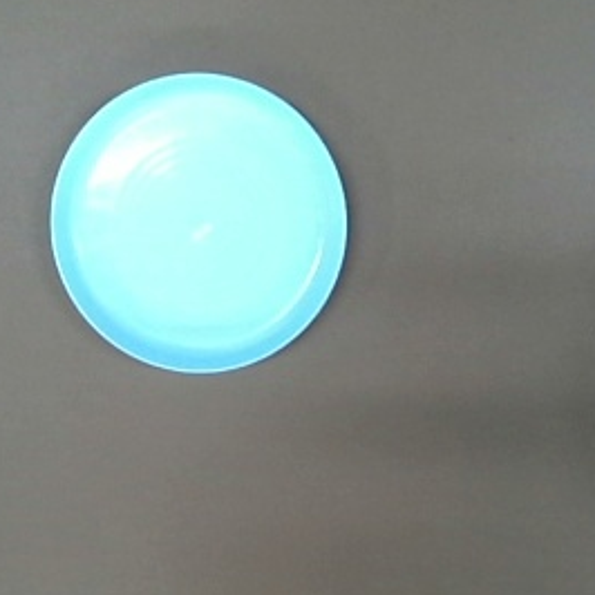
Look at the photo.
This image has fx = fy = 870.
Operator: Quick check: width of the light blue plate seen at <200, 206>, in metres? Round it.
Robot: 0.18 m
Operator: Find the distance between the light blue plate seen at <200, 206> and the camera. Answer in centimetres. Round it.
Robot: 55 cm
